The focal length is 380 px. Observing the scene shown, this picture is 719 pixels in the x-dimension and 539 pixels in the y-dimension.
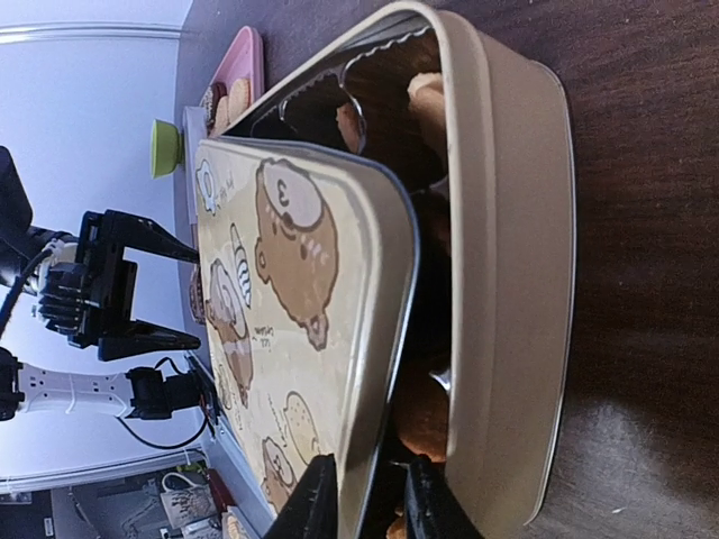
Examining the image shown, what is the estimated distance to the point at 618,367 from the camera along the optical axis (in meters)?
0.09

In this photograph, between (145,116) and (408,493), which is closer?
(408,493)

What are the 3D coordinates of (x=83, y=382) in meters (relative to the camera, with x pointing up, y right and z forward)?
(-0.174, -0.425, 0.448)

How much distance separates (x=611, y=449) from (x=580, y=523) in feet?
0.12

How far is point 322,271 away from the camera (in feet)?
0.31

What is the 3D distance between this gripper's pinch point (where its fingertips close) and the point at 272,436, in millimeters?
72

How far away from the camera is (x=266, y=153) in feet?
0.40

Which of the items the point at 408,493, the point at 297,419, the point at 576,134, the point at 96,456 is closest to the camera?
the point at 408,493

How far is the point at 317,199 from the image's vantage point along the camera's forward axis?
94 millimetres

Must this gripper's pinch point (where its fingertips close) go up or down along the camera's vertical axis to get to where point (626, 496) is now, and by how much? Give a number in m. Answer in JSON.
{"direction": "down", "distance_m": 0.020}

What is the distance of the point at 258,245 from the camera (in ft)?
0.44

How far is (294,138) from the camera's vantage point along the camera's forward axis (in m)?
0.15

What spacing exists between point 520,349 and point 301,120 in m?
0.11

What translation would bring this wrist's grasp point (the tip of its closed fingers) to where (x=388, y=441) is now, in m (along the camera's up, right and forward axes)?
(0.010, 0.004, -0.002)

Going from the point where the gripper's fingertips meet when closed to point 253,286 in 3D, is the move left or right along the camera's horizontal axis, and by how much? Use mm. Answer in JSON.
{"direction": "left", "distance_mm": 46}

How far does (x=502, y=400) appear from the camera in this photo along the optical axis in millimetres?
86

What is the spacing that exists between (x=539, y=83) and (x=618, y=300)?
0.214 feet

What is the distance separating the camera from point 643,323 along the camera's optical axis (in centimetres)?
8.7

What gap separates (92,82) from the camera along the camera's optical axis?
630 millimetres

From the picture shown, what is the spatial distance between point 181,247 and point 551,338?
24.5 centimetres

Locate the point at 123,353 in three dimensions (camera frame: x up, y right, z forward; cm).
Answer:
(-6.3, -17.6, 23.4)

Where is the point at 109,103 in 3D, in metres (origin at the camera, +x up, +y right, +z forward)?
(0.362, -0.568, 0.661)

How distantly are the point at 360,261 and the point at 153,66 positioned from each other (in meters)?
0.92

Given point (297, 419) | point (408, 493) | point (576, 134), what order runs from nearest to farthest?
point (408, 493)
point (576, 134)
point (297, 419)

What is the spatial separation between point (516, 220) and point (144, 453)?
97.1 centimetres

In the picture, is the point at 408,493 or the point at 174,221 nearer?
the point at 408,493

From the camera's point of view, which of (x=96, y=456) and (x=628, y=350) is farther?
(x=96, y=456)
